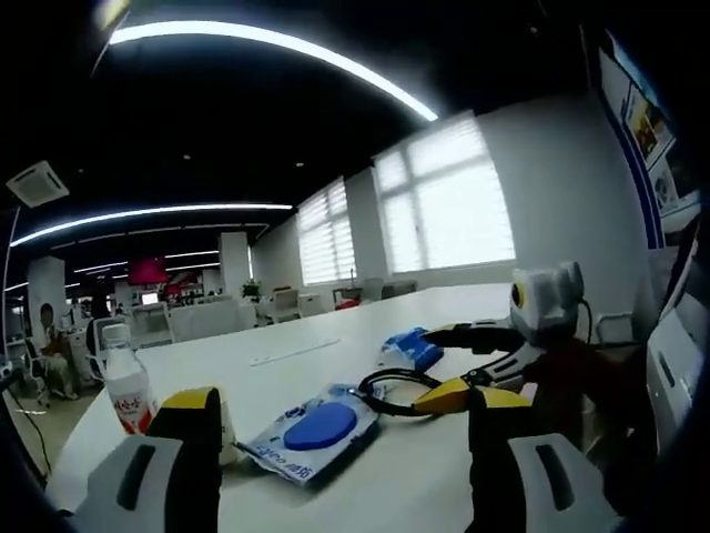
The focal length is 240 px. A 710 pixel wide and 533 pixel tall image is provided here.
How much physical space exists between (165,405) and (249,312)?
11.198 feet

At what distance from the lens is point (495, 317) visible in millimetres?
673

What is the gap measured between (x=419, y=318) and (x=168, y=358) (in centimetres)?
97.5

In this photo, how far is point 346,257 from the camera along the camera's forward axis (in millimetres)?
3952

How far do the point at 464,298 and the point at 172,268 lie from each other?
19.884 ft

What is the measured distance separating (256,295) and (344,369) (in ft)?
11.702

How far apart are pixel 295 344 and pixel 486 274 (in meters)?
2.135

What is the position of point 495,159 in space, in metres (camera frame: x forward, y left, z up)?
(1.849, -1.510, 1.277)

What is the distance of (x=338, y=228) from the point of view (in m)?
4.013

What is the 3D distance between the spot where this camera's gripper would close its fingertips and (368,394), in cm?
19.4

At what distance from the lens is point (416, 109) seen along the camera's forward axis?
1866 millimetres

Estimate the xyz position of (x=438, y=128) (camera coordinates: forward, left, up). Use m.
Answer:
(2.273, -1.088, 1.883)

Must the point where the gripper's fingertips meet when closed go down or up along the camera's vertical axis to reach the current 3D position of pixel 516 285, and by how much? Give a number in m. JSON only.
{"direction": "up", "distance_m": 0.047}

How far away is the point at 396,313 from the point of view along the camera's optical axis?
106.3cm

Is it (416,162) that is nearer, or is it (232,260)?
(416,162)

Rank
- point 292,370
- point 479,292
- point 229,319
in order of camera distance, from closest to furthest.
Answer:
point 292,370, point 479,292, point 229,319

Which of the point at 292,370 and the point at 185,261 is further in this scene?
the point at 185,261

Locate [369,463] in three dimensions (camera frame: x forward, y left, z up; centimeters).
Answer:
(19.1, -2.1, -18.7)

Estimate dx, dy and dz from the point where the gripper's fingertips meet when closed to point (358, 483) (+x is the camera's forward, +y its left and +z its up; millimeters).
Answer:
(38, -11, -139)

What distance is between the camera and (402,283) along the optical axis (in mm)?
2734

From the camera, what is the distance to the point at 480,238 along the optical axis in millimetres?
2150

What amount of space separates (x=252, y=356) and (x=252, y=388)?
0.243m

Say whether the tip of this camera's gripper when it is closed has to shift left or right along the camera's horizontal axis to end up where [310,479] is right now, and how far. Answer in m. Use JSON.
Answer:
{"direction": "left", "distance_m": 0.033}

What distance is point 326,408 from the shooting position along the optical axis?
0.961 feet

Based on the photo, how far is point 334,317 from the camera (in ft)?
4.007

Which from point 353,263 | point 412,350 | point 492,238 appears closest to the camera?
point 412,350

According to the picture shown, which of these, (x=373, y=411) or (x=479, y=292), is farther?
(x=479, y=292)
